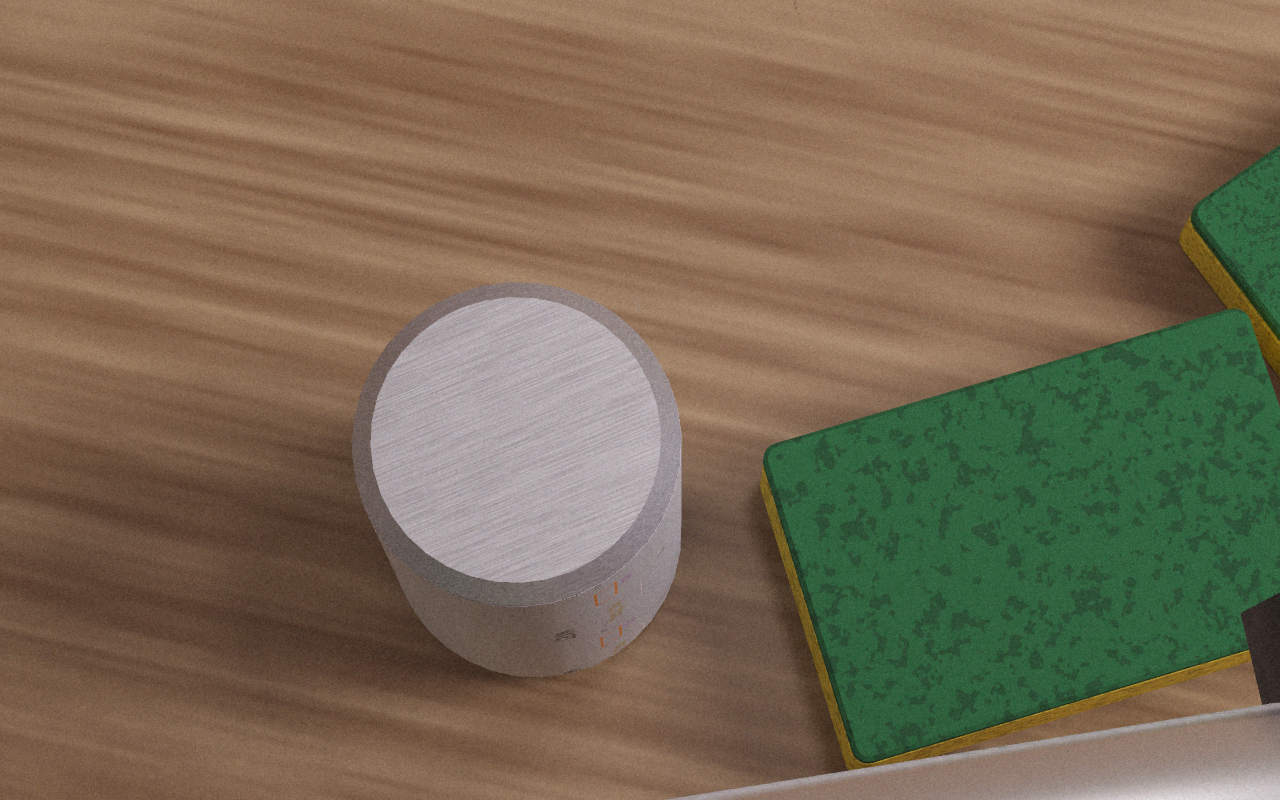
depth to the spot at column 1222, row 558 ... 86.9 centimeters
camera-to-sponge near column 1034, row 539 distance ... 87.0 centimeters
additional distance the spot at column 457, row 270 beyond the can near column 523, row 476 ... 13.4 centimeters
